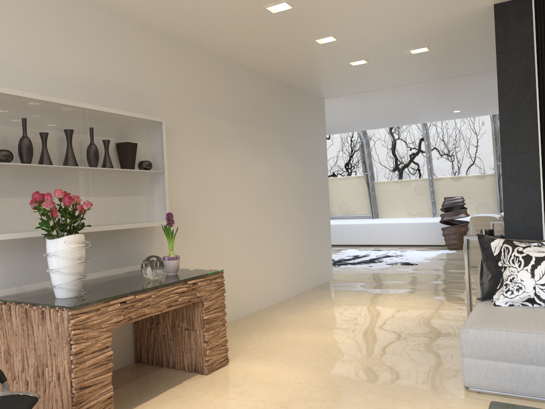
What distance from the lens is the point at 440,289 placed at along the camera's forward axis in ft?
20.7

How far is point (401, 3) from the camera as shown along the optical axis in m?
4.01

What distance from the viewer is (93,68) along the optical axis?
3668 millimetres

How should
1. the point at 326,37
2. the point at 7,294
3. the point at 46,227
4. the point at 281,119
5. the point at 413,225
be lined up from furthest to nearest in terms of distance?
the point at 413,225 > the point at 281,119 > the point at 326,37 > the point at 7,294 > the point at 46,227

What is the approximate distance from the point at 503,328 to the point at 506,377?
0.96 feet

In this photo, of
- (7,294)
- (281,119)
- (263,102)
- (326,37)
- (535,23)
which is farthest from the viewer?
(281,119)

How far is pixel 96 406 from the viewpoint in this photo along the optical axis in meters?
2.65

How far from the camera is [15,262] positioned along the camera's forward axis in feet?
10.1

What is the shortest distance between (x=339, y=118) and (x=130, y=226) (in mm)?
6499

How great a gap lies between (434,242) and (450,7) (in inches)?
332

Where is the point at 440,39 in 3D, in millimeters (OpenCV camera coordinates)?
(1764, -1736, 4959)

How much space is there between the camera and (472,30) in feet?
15.6

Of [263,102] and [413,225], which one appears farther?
[413,225]

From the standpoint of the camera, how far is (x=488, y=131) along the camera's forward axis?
11.1 m

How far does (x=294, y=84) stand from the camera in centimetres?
656

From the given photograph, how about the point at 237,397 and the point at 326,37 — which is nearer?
the point at 237,397

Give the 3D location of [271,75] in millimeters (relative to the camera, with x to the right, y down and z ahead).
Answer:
(-10, -1652, 6068)

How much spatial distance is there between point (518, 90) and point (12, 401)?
421 centimetres

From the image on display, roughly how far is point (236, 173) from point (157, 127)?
4.79 feet

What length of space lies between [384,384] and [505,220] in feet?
6.24

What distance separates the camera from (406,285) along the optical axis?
22.1 feet

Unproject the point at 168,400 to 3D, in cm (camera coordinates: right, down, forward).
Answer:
(-68, 128, 309)

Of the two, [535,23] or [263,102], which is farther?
[263,102]
